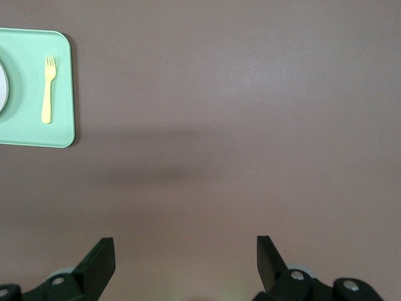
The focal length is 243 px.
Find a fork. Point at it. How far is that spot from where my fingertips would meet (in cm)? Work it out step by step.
Where the fingertips would meet: pixel (186, 239), depth ~ 16.4 cm
Fork: pixel (48, 88), depth ~ 56.8 cm
Ahead = object depth - fingertip depth = 56.8 - 16.4 = 40.4 cm
Right of the fingertips ~ -35.4 cm
Down from the fingertips ~ -21.0 cm
Distance = sqrt(ahead**2 + right**2 + down**2) = sqrt(40.4**2 + (-35.4)**2 + (-21.0)**2) = 57.7 cm
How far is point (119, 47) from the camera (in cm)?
54.6
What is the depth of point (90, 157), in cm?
60.5
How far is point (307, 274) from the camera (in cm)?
10.5
